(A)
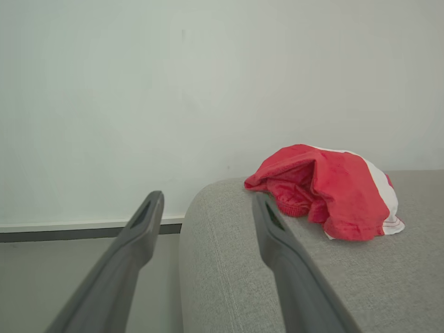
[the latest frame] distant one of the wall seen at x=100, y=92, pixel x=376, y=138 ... Pixel x=376, y=138.
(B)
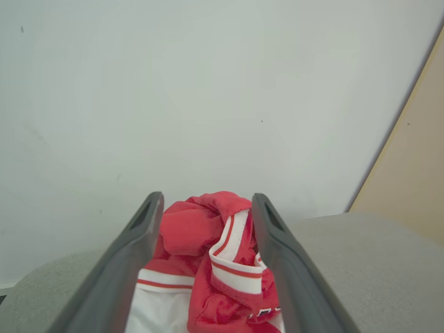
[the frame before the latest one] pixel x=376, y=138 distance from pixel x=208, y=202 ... 688 millimetres.
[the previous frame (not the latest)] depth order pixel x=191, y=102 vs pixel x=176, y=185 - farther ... Pixel x=176, y=185.
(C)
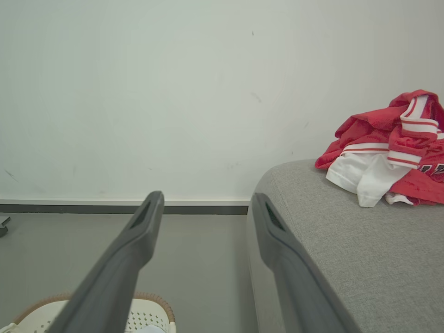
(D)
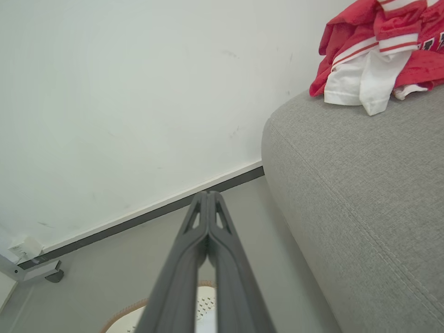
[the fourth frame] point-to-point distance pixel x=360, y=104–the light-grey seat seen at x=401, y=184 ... 148 millimetres.
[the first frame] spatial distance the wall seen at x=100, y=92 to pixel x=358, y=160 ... 567 millimetres.
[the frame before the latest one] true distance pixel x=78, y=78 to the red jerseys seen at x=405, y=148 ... 790 millimetres.
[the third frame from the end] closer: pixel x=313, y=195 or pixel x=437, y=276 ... Pixel x=437, y=276.
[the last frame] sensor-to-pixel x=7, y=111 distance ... 630 millimetres.
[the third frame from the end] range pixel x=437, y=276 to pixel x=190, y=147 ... 564 millimetres.
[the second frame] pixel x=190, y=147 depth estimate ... 573 millimetres.
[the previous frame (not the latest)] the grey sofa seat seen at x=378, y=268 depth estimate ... 242 millimetres.
